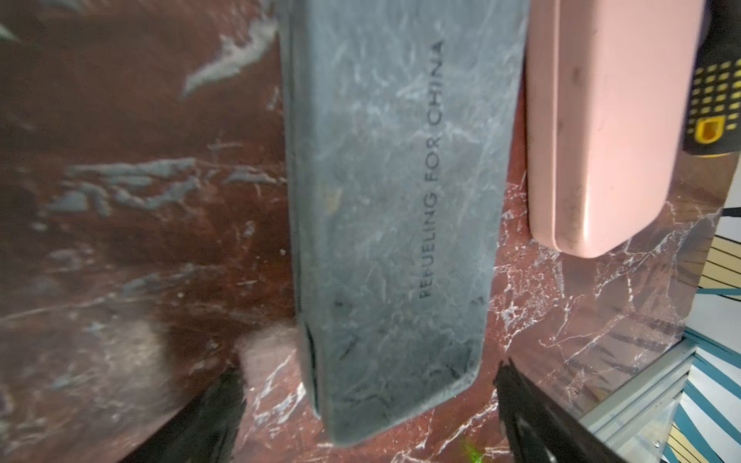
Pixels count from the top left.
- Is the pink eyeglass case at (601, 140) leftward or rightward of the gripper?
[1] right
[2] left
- [1] right
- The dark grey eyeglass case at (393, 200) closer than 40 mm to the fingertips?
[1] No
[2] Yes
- [1] No
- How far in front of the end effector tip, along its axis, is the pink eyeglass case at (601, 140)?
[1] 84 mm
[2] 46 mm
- [2] 46 mm
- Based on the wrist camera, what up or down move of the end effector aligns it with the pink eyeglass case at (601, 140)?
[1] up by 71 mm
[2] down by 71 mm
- [1] up by 71 mm
